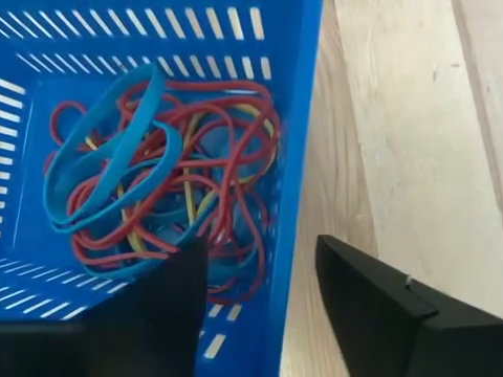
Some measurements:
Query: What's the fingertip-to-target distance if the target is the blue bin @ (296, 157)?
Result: That's about 39 mm.
